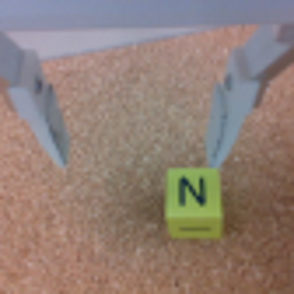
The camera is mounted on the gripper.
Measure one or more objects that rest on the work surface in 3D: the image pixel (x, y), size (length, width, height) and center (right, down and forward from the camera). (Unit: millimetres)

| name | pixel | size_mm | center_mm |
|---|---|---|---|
| yellow-green letter cube | [194, 208] | [37, 36, 36] | [32, 39, 245] |

